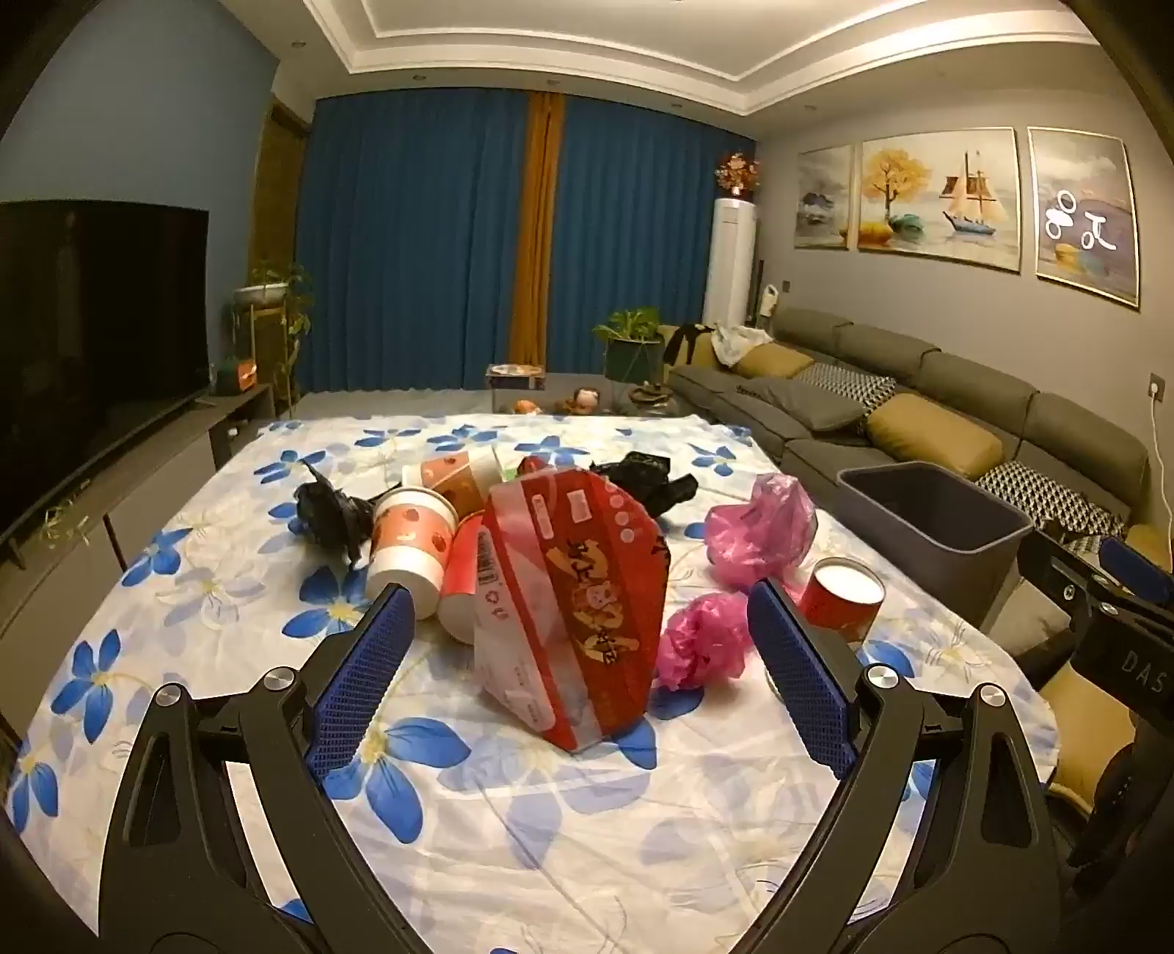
**Would a 4.6 cm slot accommodate the red snack bag widthwise? True or false?**
false

**Next, the distance between the red snack bag at (580, 602) and the flowered cloth at (514, 845). Measure in cm. Number only.**
13.9

